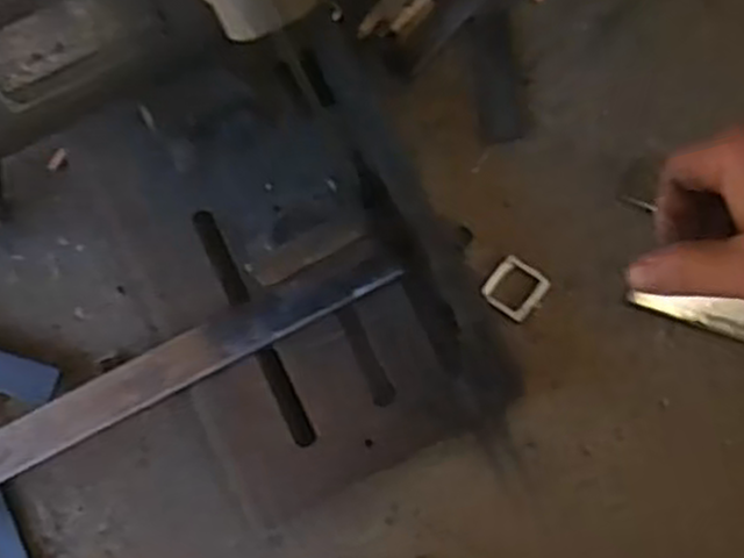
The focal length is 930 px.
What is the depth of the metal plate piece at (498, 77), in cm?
99.9
